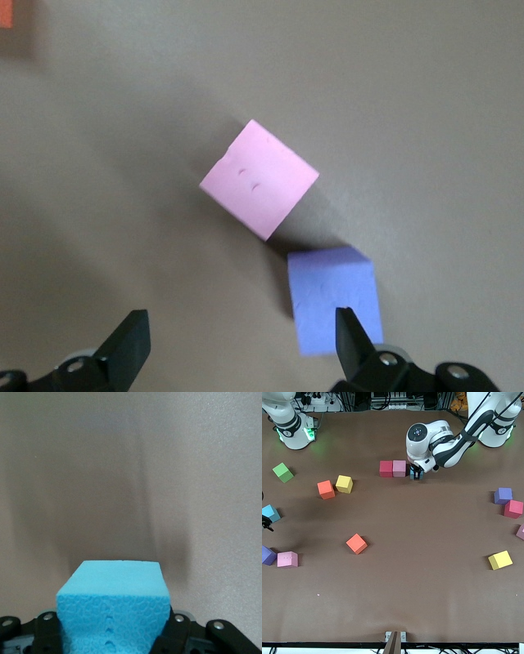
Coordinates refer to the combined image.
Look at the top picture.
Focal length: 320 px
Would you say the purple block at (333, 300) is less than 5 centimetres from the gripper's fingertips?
No
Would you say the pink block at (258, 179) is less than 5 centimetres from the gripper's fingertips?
No
